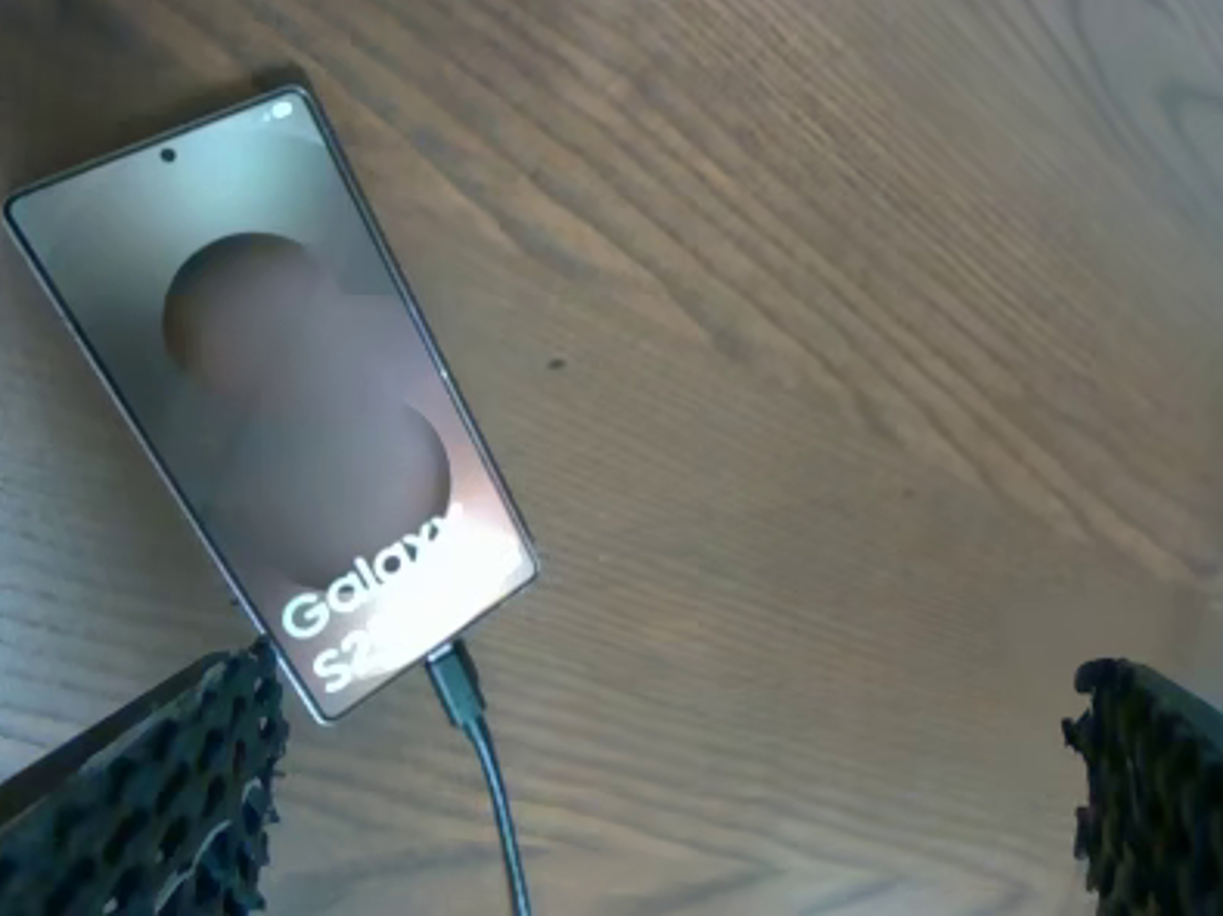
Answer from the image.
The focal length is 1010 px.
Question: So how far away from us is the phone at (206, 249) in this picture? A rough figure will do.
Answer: That's 25cm.

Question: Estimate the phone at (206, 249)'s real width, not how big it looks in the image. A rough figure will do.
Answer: I'd estimate 8cm.

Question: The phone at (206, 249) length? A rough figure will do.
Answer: Roughly 16cm at its longest.

